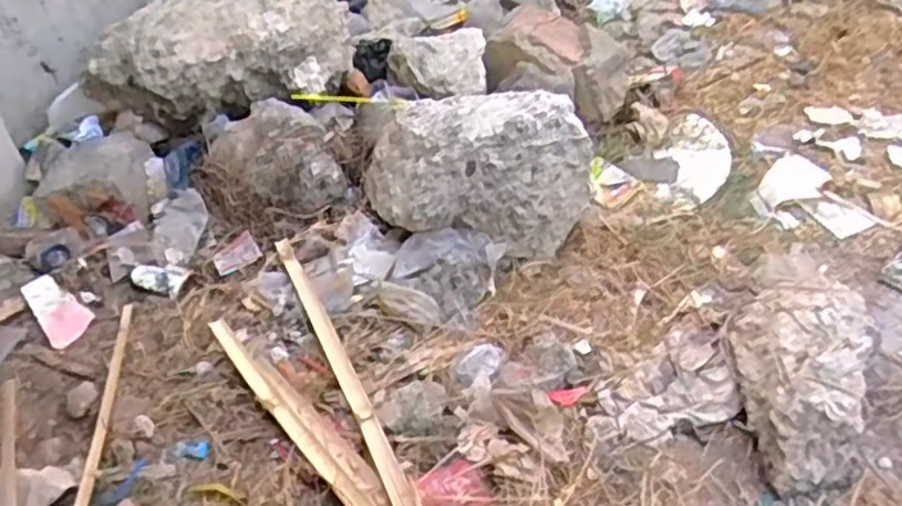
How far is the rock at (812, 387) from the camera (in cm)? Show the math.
Opposite edges: (805, 280), (805, 493)
True span ≈ 27.0 cm
Span in the image = 493 - 280 = 213 px
Focal length ≈ 760 px
Distance = focal length · true span / span in the image = 760 · 27.0 / 213 = 96.3 cm
